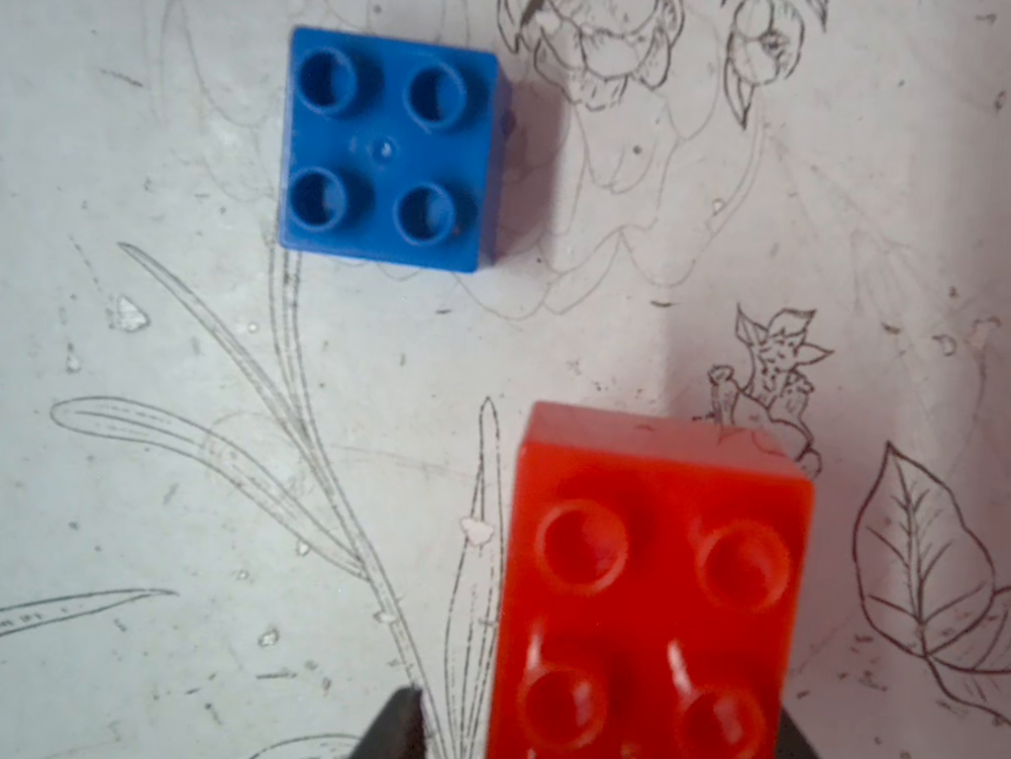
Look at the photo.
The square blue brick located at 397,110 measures 3.2 cm across.
